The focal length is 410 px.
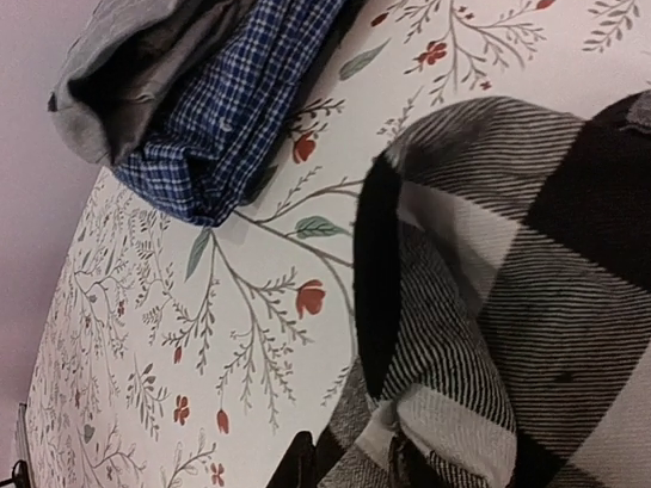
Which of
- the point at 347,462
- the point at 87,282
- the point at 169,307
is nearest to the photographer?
the point at 347,462

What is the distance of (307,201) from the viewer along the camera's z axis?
17.7 centimetres

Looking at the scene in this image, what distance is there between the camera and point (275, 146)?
0.678ft

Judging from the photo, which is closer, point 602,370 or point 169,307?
point 602,370

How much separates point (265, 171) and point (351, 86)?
6.1cm

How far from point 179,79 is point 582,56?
17.9 centimetres

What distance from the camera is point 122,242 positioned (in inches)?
12.79

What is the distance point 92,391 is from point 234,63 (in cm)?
29.0

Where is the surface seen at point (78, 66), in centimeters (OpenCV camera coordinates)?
(-11.7, -8.2, 15.5)

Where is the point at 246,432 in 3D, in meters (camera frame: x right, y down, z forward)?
(-0.034, 0.081, 0.160)

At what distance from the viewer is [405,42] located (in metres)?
0.166

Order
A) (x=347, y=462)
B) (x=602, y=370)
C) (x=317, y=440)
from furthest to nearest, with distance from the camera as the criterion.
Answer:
(x=317, y=440)
(x=347, y=462)
(x=602, y=370)

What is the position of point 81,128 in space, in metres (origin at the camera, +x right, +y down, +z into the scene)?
(-0.114, -0.053, 0.161)

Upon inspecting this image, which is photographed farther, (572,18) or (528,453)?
(572,18)

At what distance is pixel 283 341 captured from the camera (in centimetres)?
16.1

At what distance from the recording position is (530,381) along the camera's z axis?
0.084 meters

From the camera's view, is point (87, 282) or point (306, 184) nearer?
point (306, 184)

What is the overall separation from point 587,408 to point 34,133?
612 mm

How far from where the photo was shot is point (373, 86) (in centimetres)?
17.1

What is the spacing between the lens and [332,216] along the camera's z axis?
16.3 centimetres

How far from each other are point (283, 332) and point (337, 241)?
43mm

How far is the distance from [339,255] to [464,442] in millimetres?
90

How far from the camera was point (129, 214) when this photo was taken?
0.333 metres
